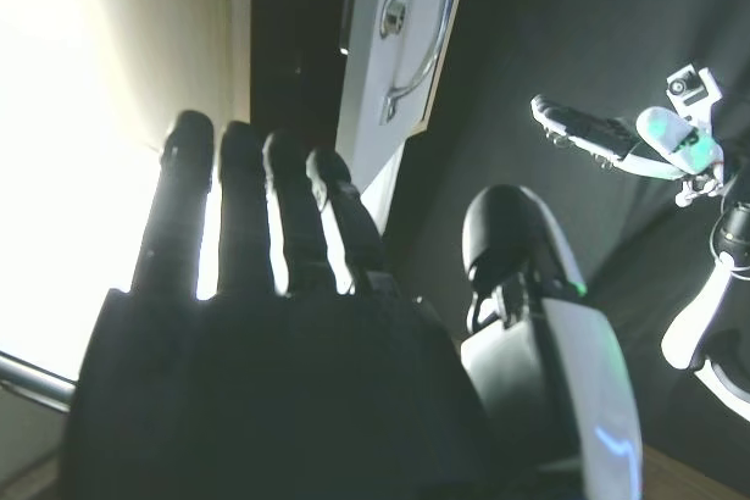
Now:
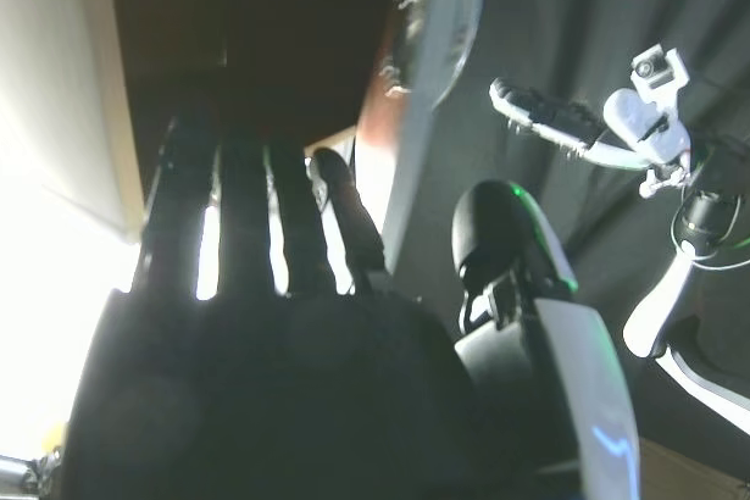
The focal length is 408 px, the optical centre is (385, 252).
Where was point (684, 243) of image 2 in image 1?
[723, 254]
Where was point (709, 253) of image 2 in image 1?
[748, 264]
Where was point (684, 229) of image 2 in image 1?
[722, 240]
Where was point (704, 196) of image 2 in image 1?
[741, 207]
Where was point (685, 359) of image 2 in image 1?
[726, 371]
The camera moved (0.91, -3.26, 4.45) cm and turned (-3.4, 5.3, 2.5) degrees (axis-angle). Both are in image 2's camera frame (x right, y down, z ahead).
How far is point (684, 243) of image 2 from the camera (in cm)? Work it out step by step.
Same point in image 1: (723, 254)
Lens distortion: too large to triangulate
Depth by eye ≈ 47.8 cm
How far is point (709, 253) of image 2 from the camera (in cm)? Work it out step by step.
Same point in image 1: (748, 264)
Lens distortion: too large to triangulate
Depth by eye ≈ 46.4 cm
